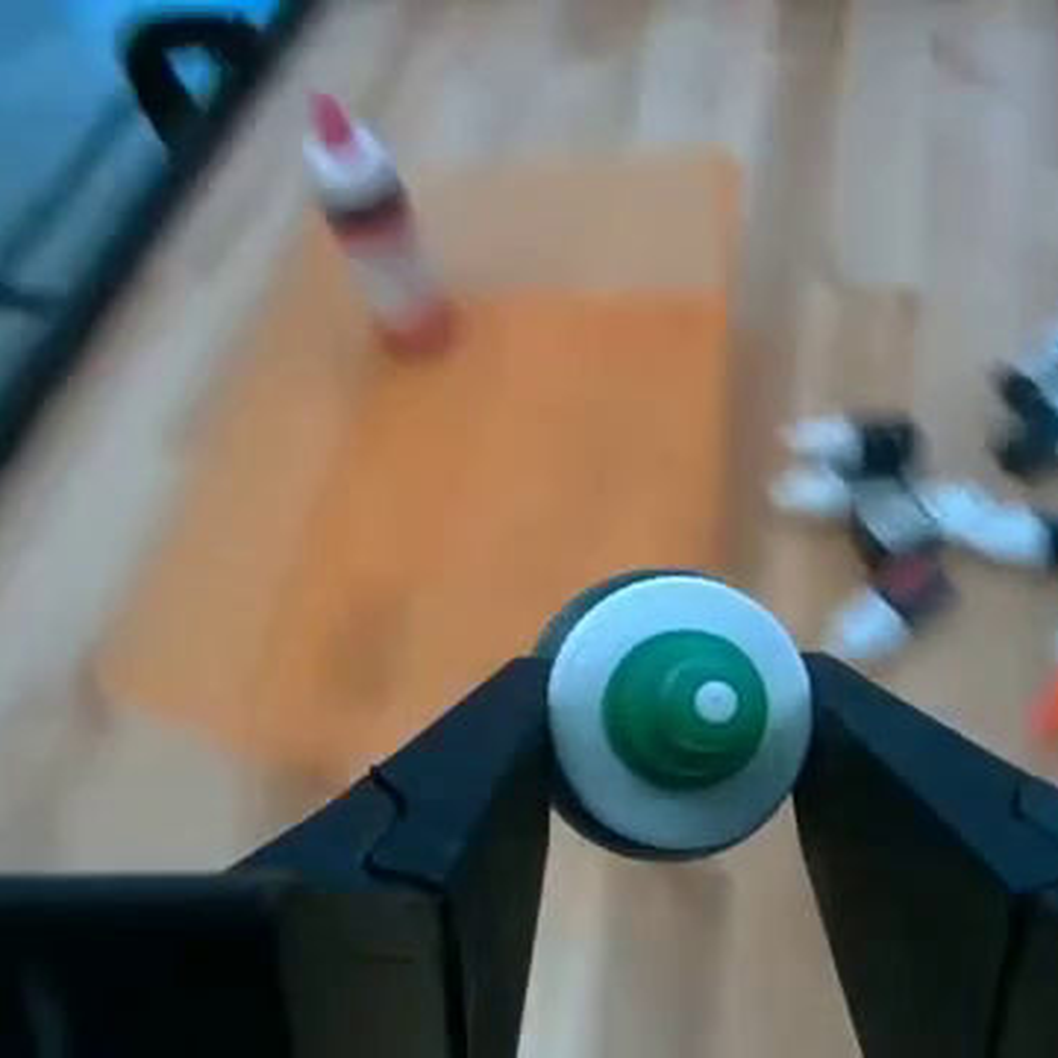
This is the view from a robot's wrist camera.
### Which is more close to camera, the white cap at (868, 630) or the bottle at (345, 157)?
The white cap is closest.

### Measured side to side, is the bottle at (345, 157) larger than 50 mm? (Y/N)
N

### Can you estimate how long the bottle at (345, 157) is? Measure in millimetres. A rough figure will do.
Around 116 mm, longest side.

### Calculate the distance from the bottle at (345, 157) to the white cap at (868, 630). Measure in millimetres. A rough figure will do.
Close to 262 mm.

